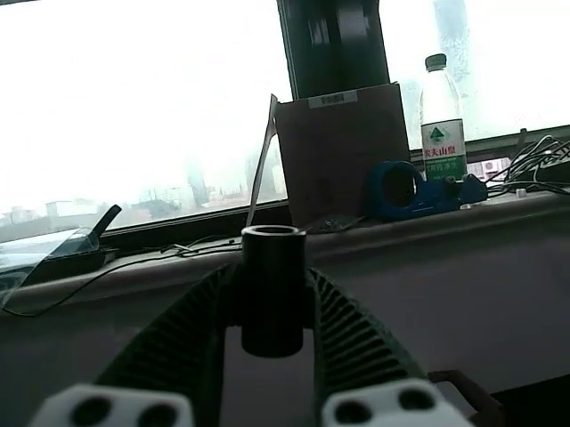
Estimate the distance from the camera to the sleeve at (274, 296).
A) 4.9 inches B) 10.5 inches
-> A
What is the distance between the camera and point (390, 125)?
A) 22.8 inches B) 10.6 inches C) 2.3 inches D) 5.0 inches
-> A
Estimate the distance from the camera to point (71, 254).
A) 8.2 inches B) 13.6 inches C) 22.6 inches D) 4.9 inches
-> C
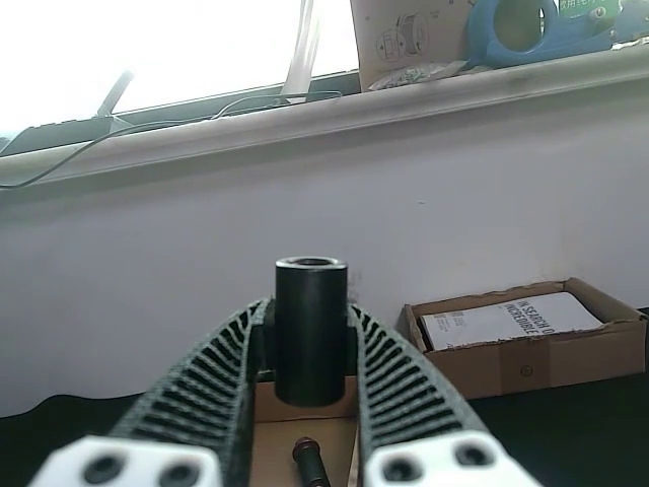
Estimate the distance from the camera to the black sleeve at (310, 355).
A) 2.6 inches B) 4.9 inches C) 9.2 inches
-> B
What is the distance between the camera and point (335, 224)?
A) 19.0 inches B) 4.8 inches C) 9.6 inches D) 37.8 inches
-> A
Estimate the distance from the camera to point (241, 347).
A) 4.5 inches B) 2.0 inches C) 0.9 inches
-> A
